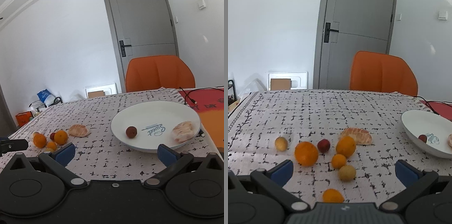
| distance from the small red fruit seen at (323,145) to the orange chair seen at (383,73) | 30.2 inches. |
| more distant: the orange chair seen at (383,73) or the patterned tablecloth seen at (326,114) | The orange chair. |
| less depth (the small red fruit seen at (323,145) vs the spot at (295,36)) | The small red fruit seen at (323,145). |
